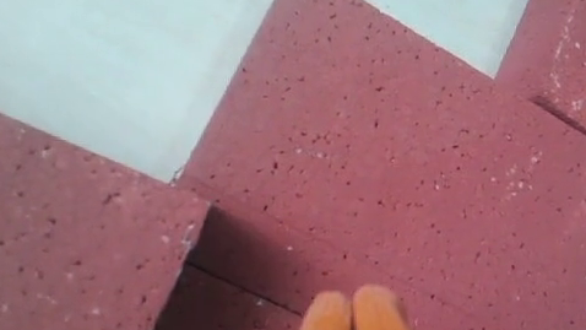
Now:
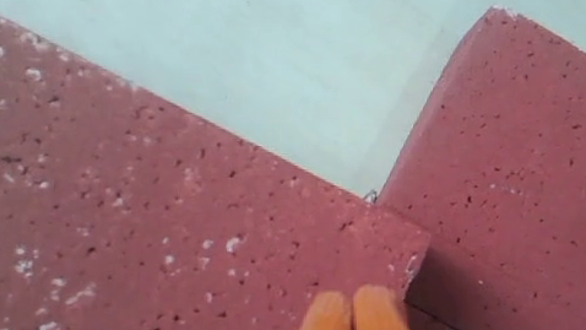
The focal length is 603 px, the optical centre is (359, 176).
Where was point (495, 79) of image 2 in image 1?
[298, 41]
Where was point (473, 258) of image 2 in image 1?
[281, 224]
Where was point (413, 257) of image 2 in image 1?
[191, 226]
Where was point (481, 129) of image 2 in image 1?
[284, 93]
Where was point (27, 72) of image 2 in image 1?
out of view
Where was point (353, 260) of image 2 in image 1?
[122, 234]
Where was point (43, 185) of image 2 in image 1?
out of view
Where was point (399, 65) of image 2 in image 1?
[209, 28]
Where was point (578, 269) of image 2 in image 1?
[385, 228]
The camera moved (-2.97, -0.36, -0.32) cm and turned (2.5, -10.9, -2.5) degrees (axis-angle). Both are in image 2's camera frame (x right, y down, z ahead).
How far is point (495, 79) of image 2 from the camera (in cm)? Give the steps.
In image 1: (298, 41)
Lens distortion: small
With the camera's turn undone = (298, 41) rotated by (-2.5, 10.9, 2.5) degrees = (418, 68)
Parallax in x = 418 − 495 = -77 px
Pixels from centre = 418 − 359 = 59 px
Depth = (focal length × move right − pixels from centre × move ahead) ÷ parallax = (603 × (-2.97) − 59 × (-0.32)) ÷ (-77) = (-1790.91 − (-18.88)) ÷ (-77) = -1772.03 ÷ (-77) = 23.0 cm
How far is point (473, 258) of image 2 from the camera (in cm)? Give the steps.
In image 1: (281, 224)
Lens distortion: small
With the camera's turn undone = (281, 224) rotated by (-2.5, 10.9, 2.5) degrees = (393, 249)
Parallax in x = 393 − 473 = -80 px
Pixels from centre = 393 − 359 = 34 px
Depth = (focal length × move right − pixels from centre × move ahead) ÷ parallax = (603 × (-2.97) − 34 × (-0.32)) ÷ (-80) = (-1790.91 − (-10.88)) ÷ (-80) = -1780.03 ÷ (-80) = 22.3 cm
